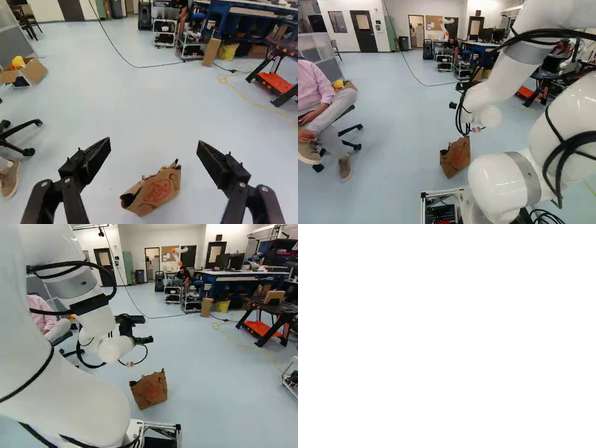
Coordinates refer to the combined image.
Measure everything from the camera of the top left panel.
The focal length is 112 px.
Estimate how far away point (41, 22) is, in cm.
516.6
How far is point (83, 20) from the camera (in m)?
5.276
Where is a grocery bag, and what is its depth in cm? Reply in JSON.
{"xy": [160, 189], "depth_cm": 66.5}
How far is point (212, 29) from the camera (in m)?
2.399
